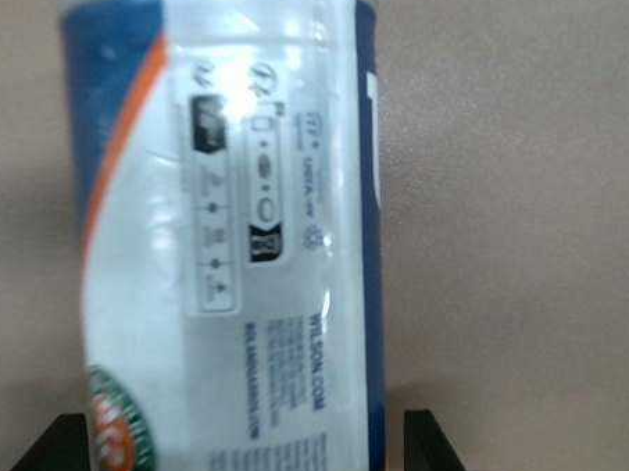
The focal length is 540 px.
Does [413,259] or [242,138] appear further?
[413,259]

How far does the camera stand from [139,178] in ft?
0.320

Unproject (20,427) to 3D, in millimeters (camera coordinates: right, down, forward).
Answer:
(-97, 63, 171)

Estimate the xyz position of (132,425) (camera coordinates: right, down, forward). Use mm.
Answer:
(-36, 38, 104)

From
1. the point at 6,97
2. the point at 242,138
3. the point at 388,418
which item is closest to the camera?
the point at 242,138

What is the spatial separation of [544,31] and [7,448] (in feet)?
0.710

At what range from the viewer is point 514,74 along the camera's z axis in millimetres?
167

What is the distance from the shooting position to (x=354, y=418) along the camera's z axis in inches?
4.47

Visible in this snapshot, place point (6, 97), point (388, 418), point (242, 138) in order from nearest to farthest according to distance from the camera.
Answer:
point (242, 138), point (6, 97), point (388, 418)

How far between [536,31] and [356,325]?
0.113 m

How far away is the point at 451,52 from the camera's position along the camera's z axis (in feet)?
0.540

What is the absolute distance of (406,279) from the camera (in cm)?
17.3

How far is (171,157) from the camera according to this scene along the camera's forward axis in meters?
0.096

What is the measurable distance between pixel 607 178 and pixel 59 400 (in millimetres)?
189

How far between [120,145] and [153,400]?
0.049 meters

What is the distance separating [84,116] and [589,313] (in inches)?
6.36

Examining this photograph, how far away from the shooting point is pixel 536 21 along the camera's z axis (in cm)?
16.5

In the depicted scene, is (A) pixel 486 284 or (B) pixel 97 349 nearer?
(B) pixel 97 349

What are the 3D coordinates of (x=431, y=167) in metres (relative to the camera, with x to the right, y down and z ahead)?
(0.036, -0.021, 0.169)

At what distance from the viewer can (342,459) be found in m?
0.112

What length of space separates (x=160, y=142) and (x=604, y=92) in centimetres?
14.1

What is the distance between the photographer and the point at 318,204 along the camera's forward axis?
10.4 centimetres

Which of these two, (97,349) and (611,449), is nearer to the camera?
(97,349)
